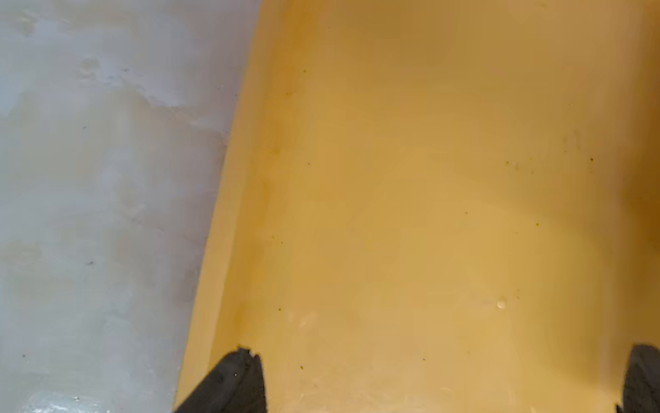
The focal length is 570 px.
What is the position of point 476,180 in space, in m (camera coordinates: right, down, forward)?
(0.067, -0.011, 0.253)

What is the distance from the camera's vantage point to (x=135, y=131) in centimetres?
24.2

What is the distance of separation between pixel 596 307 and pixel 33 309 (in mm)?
232

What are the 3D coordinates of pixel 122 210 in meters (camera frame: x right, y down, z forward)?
(-0.078, -0.001, 0.244)

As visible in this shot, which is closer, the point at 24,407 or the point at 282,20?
the point at 282,20

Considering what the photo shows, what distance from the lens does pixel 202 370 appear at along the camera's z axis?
0.602ft

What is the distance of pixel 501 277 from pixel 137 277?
0.150 meters

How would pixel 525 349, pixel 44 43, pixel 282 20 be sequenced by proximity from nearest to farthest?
pixel 282 20, pixel 44 43, pixel 525 349

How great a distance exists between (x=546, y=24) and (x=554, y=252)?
10.2cm

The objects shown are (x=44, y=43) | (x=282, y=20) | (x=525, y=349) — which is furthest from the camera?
(x=525, y=349)

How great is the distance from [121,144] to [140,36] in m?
0.041

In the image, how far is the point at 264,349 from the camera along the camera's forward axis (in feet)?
0.819

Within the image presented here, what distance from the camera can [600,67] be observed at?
0.256 metres

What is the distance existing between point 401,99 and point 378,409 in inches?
4.75

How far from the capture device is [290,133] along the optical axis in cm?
24.2

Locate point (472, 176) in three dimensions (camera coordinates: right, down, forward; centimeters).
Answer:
(6.5, -1.3, 25.3)

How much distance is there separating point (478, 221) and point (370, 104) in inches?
2.73

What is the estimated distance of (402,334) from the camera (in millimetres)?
255

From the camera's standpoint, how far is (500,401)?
0.262m

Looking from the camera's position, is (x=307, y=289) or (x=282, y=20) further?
(x=307, y=289)

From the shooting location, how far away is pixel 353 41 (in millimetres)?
243

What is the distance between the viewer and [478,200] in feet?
0.834

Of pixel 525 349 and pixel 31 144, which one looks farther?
pixel 525 349
